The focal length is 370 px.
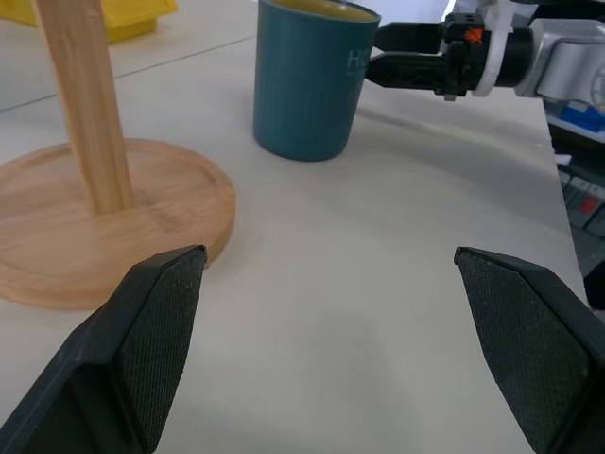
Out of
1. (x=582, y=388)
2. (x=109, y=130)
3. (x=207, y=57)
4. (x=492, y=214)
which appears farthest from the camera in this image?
(x=207, y=57)

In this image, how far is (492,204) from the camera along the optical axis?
10.62 inches

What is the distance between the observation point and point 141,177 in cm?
21.4

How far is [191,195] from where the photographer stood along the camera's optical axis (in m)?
0.207

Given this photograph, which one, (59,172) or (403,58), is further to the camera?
(403,58)

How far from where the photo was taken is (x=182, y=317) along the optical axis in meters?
0.085

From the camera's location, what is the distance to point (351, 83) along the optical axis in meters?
0.245

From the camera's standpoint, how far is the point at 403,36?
35.3 centimetres

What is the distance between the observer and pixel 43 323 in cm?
14.6

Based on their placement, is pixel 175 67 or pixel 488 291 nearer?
pixel 488 291

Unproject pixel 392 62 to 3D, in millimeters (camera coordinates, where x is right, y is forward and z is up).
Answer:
(74, 306, 136)

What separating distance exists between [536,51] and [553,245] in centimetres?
15.6

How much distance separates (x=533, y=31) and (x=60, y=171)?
354mm

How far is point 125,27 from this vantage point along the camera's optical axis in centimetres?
40.4

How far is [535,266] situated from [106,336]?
8.5cm

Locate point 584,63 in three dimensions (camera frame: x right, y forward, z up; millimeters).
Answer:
(210, 275, 122)

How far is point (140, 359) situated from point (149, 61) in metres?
0.385

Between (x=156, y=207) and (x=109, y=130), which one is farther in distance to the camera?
(x=156, y=207)

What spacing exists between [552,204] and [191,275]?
0.294 metres

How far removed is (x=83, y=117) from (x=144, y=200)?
5.5 centimetres

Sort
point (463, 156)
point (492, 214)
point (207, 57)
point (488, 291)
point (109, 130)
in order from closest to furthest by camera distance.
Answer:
point (488, 291), point (109, 130), point (492, 214), point (463, 156), point (207, 57)

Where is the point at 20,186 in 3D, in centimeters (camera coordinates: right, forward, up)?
(-14.8, 19.3, 2.2)

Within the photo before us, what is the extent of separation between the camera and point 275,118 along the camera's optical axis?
0.255 meters
